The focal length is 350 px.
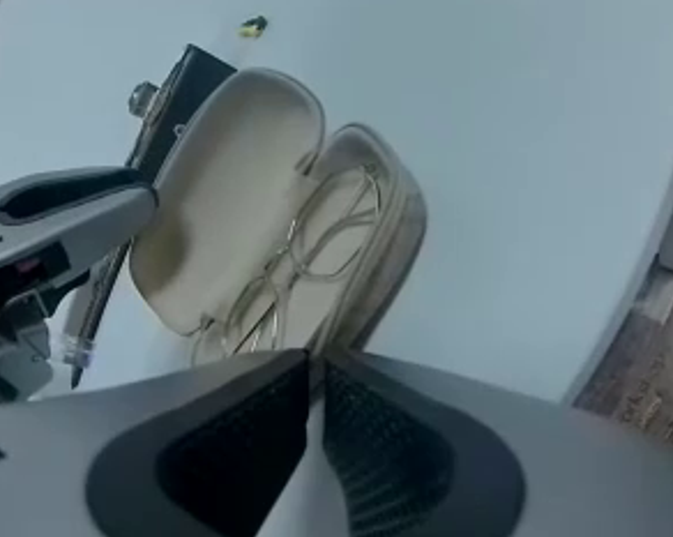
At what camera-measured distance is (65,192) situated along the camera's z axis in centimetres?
19.5

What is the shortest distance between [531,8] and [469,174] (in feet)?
0.256

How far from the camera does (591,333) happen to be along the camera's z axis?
0.081m

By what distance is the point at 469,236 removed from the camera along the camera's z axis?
0.377 ft

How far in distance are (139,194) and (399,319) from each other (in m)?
0.156

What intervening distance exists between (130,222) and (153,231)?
0.015m

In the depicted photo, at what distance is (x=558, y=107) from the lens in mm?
95

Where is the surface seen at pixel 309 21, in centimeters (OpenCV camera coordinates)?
(-2.7, -24.4, 29.0)

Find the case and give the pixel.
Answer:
(280,208)

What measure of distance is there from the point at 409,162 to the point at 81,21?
3.177 feet

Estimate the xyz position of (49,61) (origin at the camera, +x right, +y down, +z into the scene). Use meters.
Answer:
(-0.722, -0.467, 0.606)

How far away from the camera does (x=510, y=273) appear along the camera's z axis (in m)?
0.101

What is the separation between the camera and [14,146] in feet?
2.160

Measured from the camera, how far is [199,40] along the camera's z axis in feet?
2.500

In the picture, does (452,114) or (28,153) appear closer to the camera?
(452,114)

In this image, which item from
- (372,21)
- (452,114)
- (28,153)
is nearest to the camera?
(452,114)

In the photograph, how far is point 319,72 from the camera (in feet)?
0.775

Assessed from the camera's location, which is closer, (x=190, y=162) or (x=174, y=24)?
(x=190, y=162)
